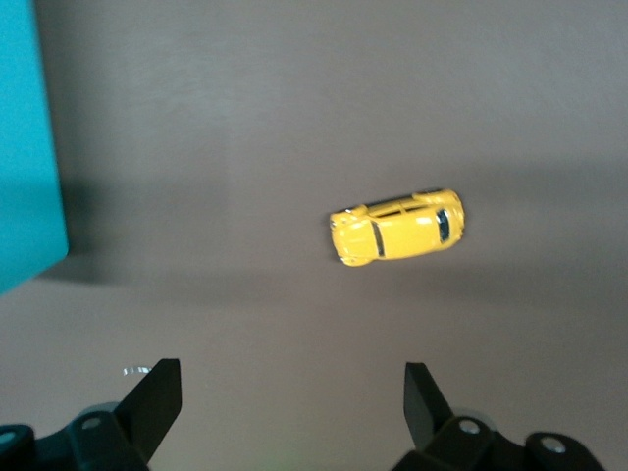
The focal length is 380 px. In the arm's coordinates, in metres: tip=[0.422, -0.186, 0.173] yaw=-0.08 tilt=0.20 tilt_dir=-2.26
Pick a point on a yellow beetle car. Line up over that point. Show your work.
Yellow beetle car: at (419, 223)
Spot straight below the gripper: (329, 258)
Offset right in the picture: about 0.071 m
Offset up in the picture: about 0.040 m
Picture right, in the arm's axes = (cos(yaw), sin(yaw)) = (cos(-0.08), sin(-0.08)) = (0.997, -0.080)
Picture up, in the arm's axes = (-sin(yaw), cos(yaw)) = (0.080, 0.997)
Move = offset right * picture right + offset up * picture up = 0.071 * (0.997, -0.080) + 0.040 * (0.080, 0.997) = (0.074, 0.034) m
New position = tip + move = (0.422, -0.186) + (0.074, 0.034) = (0.496, -0.152) m
Length of the move = sqrt(0.074^2 + 0.034^2) = 0.081 m
Lined up before the move (within 0.02 m)? 0.081 >= 0.02, so no
